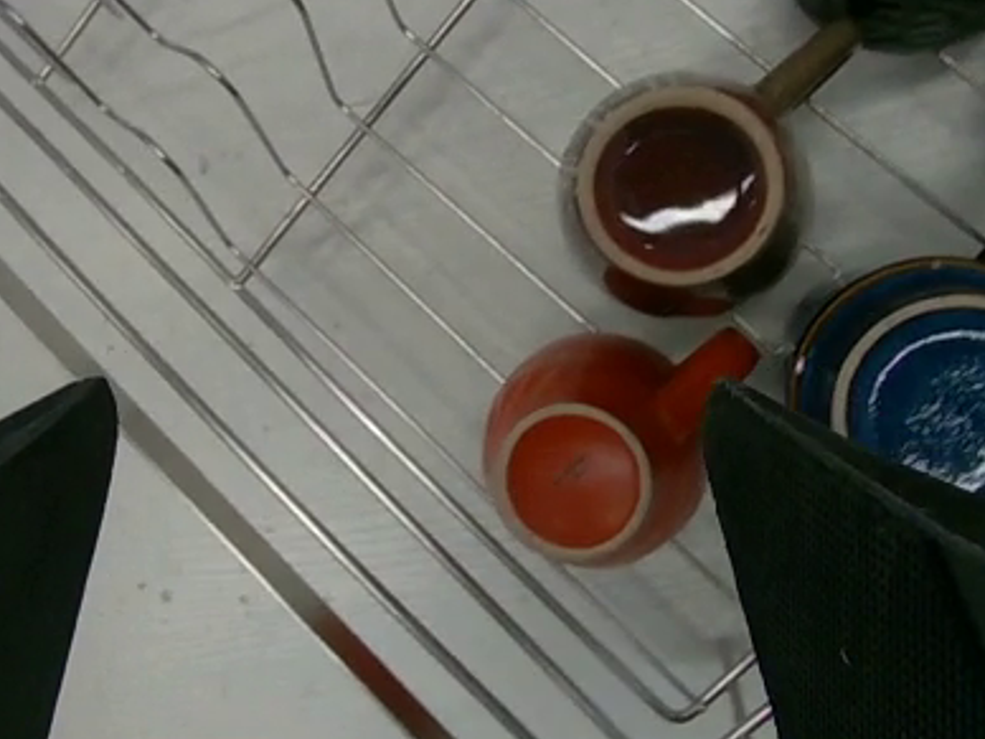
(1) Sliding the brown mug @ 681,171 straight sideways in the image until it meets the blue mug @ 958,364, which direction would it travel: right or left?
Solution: right
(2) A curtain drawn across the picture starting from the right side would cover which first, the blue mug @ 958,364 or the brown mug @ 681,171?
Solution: the blue mug
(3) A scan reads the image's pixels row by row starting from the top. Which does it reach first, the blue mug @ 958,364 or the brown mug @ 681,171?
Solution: the brown mug
